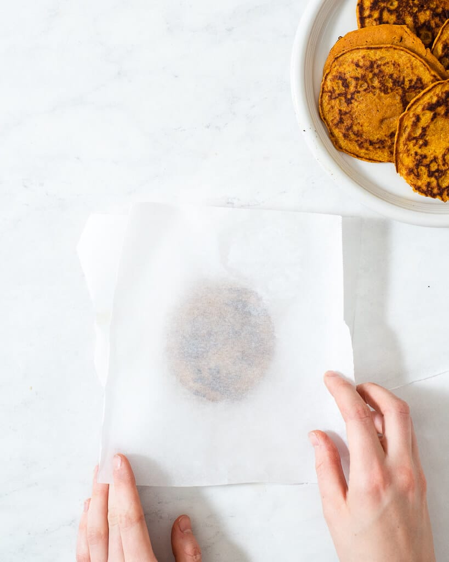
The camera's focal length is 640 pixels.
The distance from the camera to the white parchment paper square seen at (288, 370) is 56 cm.
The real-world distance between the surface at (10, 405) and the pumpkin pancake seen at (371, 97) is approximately 40 cm.
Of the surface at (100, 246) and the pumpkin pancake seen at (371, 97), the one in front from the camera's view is the pumpkin pancake seen at (371, 97).
